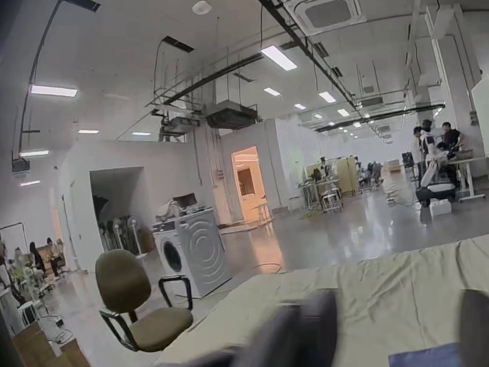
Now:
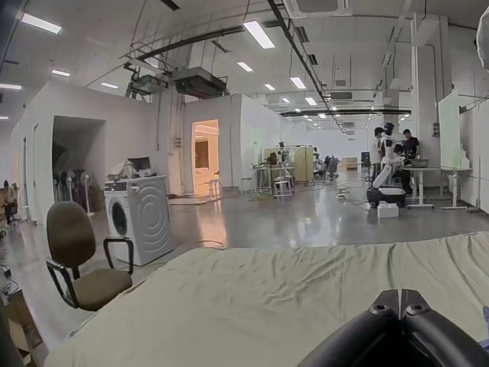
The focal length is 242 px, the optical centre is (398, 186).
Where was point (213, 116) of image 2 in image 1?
[250, 144]
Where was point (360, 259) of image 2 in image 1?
[428, 264]
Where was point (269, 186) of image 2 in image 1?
[318, 201]
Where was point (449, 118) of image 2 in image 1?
[485, 104]
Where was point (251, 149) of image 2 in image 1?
[293, 169]
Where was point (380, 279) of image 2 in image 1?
[453, 282]
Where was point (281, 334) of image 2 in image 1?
[361, 356]
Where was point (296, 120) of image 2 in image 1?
[332, 133]
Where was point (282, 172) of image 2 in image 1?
[327, 185]
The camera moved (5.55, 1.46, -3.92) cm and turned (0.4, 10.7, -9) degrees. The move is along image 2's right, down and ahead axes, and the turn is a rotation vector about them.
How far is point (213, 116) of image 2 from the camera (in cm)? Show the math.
Match in image 1: (250, 144)
Lens distortion: too large to triangulate
Depth ~ 564.0 cm
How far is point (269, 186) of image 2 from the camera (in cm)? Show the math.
Match in image 1: (318, 201)
Lens distortion: too large to triangulate
Depth ~ 584.9 cm
